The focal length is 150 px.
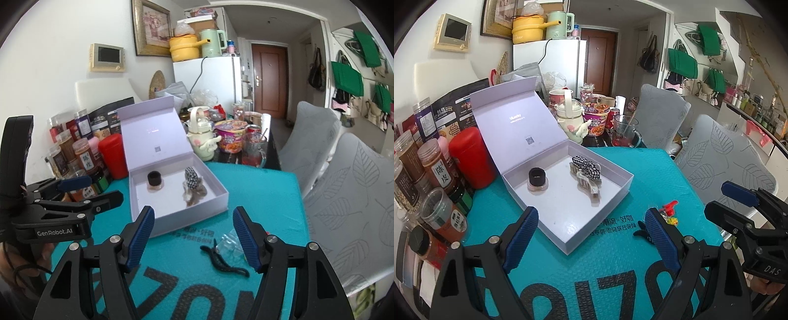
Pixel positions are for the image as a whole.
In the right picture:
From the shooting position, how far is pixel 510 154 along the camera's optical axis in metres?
0.333

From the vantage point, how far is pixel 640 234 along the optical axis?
27.7 centimetres

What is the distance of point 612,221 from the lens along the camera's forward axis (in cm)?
30.7

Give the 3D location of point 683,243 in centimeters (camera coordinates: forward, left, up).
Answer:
(6.3, -5.1, -4.2)

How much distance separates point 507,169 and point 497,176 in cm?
9.5

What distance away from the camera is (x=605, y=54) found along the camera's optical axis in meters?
2.979

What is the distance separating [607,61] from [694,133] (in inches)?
143.00

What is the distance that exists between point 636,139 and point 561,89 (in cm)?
51.2

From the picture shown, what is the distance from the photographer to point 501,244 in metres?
0.064

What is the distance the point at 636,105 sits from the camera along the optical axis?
2247mm

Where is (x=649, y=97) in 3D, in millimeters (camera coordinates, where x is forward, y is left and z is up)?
(858, -386, 454)

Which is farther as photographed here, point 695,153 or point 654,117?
point 654,117

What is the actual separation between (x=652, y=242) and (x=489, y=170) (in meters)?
0.428

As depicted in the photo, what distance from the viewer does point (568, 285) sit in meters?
0.197

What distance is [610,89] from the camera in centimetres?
360.5

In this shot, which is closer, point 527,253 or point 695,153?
point 527,253

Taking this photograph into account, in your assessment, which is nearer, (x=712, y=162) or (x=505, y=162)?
(x=505, y=162)
